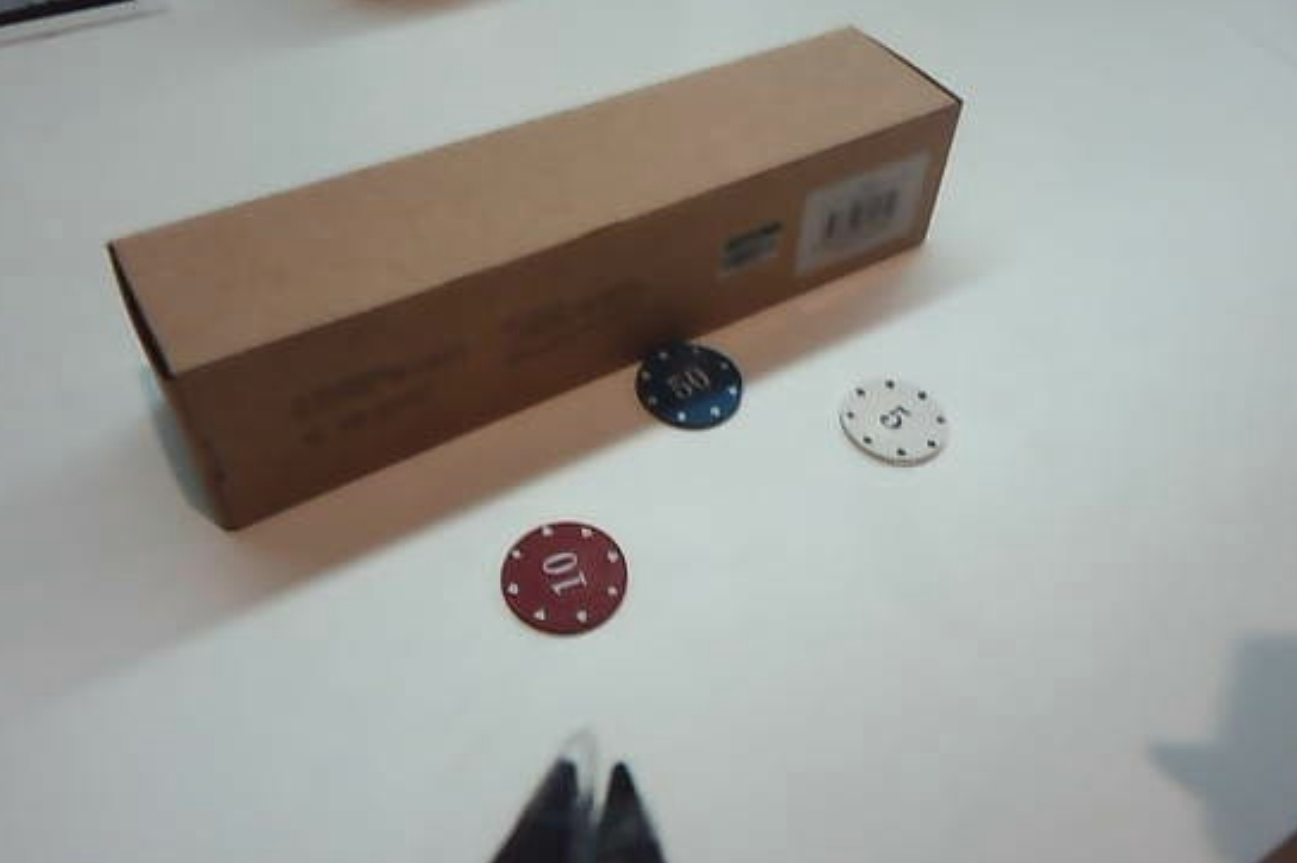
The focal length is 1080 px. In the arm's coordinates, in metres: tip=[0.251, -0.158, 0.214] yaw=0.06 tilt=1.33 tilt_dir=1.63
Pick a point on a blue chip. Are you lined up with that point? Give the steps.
Blue chip: pixel (685, 382)
Where the gripper would land if it went straight down: below the picture
Error right in the picture ≈ 0.008 m
Error up in the picture ≈ 0.240 m
Picture right, in the arm's axes = (cos(yaw), sin(yaw)) = (cos(0.06), sin(0.06)) = (0.998, 0.060)
Picture up, in the arm's axes = (-sin(yaw), cos(yaw)) = (-0.060, 0.998)
Move = error right × picture right + error up × picture up = 0.008 × (0.998, 0.060) + 0.240 × (-0.060, 0.998) = (-0.006, 0.240) m
New position = tip + move = (0.251, -0.158) + (-0.006, 0.240) = (0.245, 0.082) m
Distance to move = √((-0.006)² + 0.240²) = 0.240 m
Lined up (within 0.02 m)? 0.240 ≥ 0.02, so no
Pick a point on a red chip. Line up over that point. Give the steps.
Red chip: pixel (563, 573)
Where the gripper would land if it went straight down: below the picture
Error right in the picture ≈ -0.028 m
Error up in the picture ≈ 0.158 m
Picture right, in the arm's axes = (cos(yaw), sin(yaw)) = (cos(0.06), sin(0.06)) = (0.998, 0.060)
Picture up, in the arm's axes = (-sin(yaw), cos(yaw)) = (-0.060, 0.998)
Move = error right × picture right + error up × picture up = -0.028 × (0.998, 0.060) + 0.158 × (-0.060, 0.998) = (-0.037, 0.156) m
New position = tip + move = (0.251, -0.158) + (-0.037, 0.156) = (0.214, -0.002) m
Distance to move = √((-0.037)² + 0.156²) = 0.160 m
Lined up before moving (within 0.02 m)? 0.160 ≥ 0.02, so no
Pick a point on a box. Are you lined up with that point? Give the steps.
Box: pixel (330, 325)
Where the gripper would land if it went straight down: below the picture
Error right in the picture ≈ -0.093 m
Error up in the picture ≈ 0.190 m
Picture right, in the arm's axes = (cos(yaw), sin(yaw)) = (cos(0.06), sin(0.06)) = (0.998, 0.060)
Picture up, in the arm's axes = (-sin(yaw), cos(yaw)) = (-0.060, 0.998)
Move = error right × picture right + error up × picture up = -0.093 × (0.998, 0.060) + 0.190 × (-0.060, 0.998) = (-0.104, 0.184) m
New position = tip + move = (0.251, -0.158) + (-0.104, 0.184) = (0.147, 0.026) m
Distance to move = √((-0.104)² + 0.184²) = 0.211 m
Lined up (within 0.02 m)? 0.211 ≥ 0.02, so no
